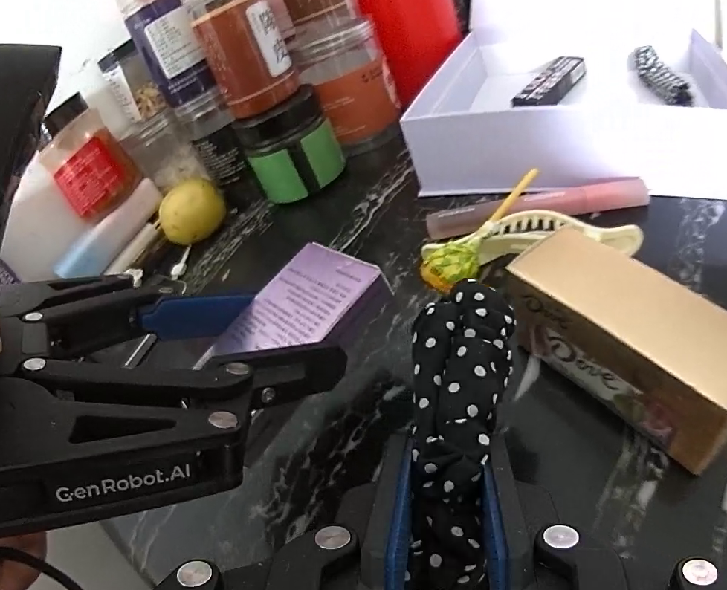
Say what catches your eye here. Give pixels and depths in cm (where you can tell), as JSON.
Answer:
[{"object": "polka-dot fabric band", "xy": [464, 393]}, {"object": "dark slim case", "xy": [549, 81], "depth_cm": 32.8}, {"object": "gold carton", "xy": [642, 341], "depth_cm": 12.1}, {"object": "dark patterned clip", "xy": [661, 75], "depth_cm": 28.3}]

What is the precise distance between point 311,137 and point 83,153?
19.5cm

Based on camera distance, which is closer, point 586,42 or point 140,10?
point 140,10

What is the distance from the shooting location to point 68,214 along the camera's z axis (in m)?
0.353

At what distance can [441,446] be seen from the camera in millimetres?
102

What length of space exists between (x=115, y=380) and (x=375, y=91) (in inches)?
12.51

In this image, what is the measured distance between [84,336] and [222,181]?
0.258 m

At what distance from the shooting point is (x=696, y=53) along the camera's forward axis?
0.283 m

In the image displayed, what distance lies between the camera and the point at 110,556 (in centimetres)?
18.9

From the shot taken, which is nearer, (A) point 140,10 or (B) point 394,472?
(B) point 394,472

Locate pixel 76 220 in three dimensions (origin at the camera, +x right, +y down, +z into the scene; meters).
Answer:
(-0.266, -0.071, 0.358)

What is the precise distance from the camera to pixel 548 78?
33.4 centimetres

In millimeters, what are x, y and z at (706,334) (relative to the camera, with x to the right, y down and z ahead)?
(105, 11, 112)

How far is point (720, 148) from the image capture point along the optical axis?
18.5cm

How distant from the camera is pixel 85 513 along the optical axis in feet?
0.255

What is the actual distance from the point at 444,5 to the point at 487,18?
54 millimetres

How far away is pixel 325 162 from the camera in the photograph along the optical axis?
1.124ft

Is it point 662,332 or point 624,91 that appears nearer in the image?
point 662,332
